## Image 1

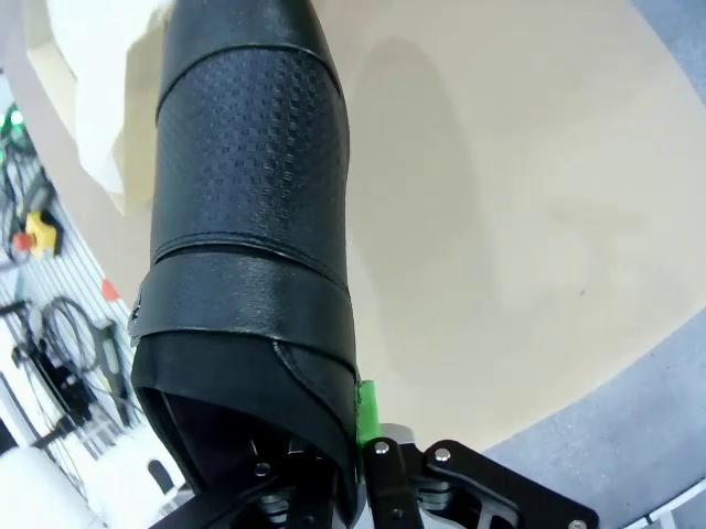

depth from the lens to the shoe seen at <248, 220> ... 0.099 metres
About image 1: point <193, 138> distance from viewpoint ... 0.105 metres
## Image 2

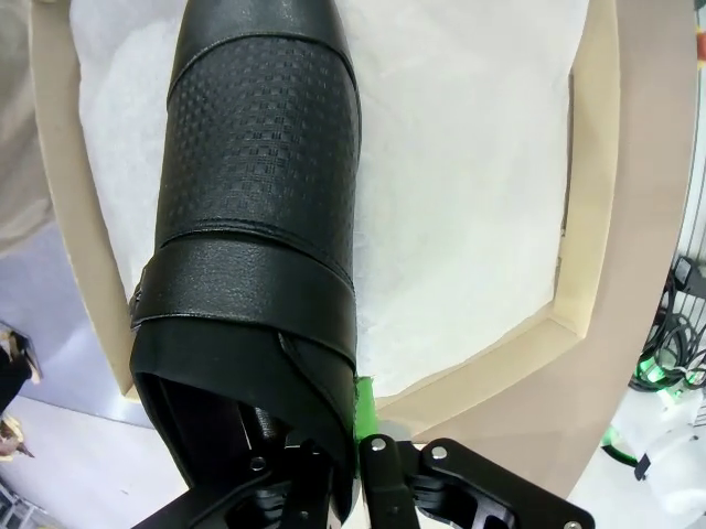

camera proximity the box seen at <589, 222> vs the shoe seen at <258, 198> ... The shoe
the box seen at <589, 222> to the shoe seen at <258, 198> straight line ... 0.308 metres
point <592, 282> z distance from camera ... 0.315 metres
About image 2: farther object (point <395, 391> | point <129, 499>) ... Point <129, 499>
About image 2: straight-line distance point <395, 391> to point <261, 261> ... 0.206 metres
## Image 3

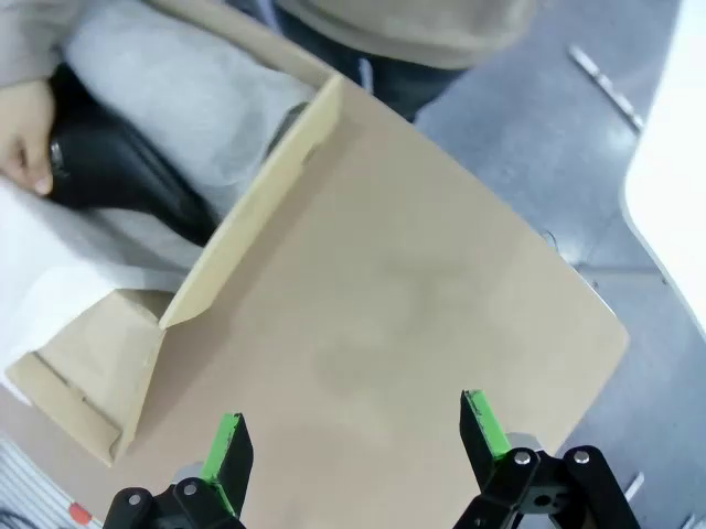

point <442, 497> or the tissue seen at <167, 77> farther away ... Point <442, 497>
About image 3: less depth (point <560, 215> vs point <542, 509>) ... Point <542, 509>
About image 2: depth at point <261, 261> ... 0.095 metres
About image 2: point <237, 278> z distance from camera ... 0.091 metres
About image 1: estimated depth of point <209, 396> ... 0.085 metres
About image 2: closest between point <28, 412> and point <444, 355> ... Point <444, 355>
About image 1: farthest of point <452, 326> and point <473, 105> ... Point <452, 326>
